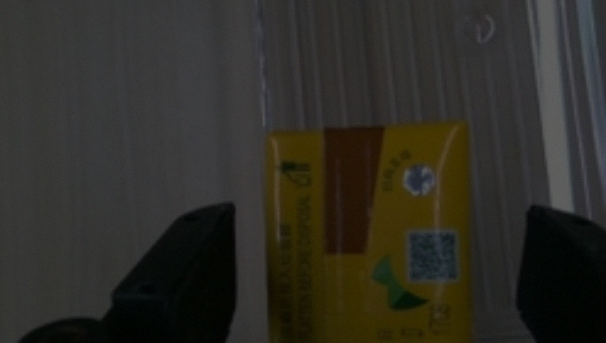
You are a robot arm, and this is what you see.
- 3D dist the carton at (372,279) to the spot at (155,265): 4.0 cm.
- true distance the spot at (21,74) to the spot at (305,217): 19.5 cm.
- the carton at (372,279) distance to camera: 9.4 cm.
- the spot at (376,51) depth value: 21.5 cm.
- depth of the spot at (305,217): 9.8 cm.
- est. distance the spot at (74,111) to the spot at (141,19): 5.1 cm.
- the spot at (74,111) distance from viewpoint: 23.0 cm.
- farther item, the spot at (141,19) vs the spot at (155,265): The spot at (141,19).
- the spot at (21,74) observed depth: 23.6 cm.
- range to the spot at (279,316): 9.6 cm.
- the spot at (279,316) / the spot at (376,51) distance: 14.8 cm.
